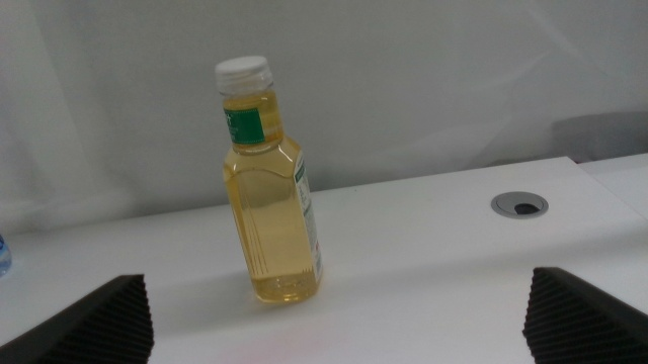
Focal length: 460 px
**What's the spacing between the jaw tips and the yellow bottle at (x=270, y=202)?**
22.9 centimeters

